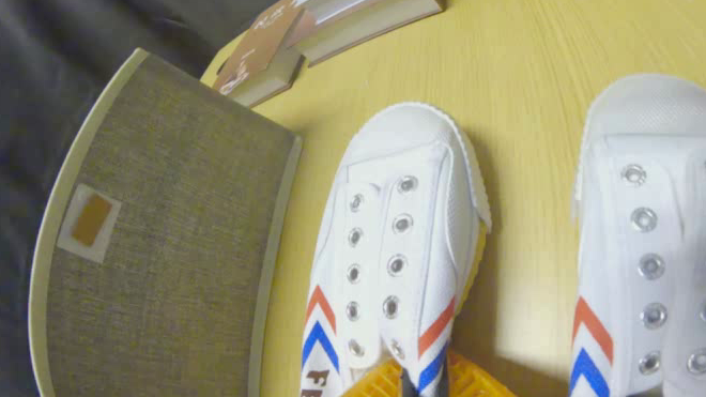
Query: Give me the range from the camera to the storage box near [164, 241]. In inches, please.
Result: 7.8
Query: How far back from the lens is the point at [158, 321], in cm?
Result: 18.4
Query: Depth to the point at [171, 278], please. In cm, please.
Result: 19.8
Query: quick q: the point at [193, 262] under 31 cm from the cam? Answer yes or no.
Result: yes
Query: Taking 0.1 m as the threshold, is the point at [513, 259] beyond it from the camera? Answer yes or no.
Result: yes
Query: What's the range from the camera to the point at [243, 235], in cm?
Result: 24.6
